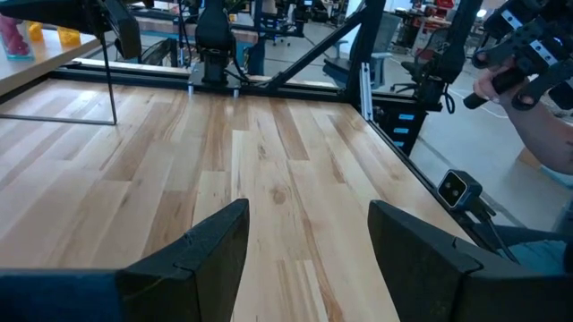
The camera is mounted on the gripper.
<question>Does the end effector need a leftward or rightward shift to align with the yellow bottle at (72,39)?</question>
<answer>left</answer>
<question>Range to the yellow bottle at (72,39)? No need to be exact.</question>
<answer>about 38 centimeters</answer>
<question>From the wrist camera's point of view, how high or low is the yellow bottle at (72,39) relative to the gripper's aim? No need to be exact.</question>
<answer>up: 8 centimeters</answer>
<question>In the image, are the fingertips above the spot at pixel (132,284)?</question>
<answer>yes</answer>
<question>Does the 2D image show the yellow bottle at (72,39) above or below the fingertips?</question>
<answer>above</answer>
